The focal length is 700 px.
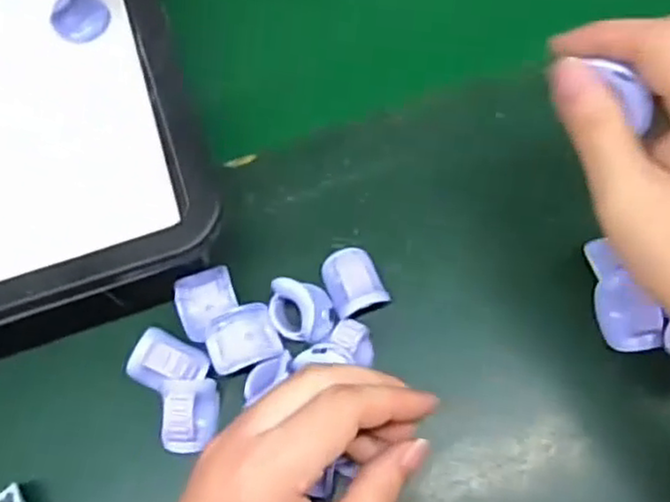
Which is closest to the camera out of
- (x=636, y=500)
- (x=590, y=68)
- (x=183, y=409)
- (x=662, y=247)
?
(x=662, y=247)

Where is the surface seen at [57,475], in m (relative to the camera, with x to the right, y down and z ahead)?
(-0.181, 0.146, 0.452)

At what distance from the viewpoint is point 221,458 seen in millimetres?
276

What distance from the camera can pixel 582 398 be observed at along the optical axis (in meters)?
0.441

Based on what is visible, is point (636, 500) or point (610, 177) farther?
point (636, 500)

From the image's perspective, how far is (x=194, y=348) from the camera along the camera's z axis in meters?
0.376

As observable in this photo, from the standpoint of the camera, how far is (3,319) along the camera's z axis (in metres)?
0.329

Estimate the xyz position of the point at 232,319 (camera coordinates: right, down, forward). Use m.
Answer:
(-0.055, 0.037, 0.375)

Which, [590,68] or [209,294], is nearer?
[590,68]

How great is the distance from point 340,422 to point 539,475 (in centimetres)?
21.8

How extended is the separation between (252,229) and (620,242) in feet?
0.711

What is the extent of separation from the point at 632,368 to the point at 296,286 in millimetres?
217

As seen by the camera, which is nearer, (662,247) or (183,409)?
(662,247)

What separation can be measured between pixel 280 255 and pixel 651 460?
255 millimetres

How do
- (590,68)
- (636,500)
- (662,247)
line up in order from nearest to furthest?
(662,247), (590,68), (636,500)

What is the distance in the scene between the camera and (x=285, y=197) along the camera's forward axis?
424 mm

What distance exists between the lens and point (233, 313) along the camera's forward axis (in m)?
0.374

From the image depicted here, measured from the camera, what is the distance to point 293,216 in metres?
0.428

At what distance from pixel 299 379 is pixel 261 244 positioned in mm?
135

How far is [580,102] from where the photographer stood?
0.298 m

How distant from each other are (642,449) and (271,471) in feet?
0.860

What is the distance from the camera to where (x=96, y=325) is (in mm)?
461

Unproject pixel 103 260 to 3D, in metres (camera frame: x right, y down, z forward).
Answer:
(-0.112, 0.005, 0.338)
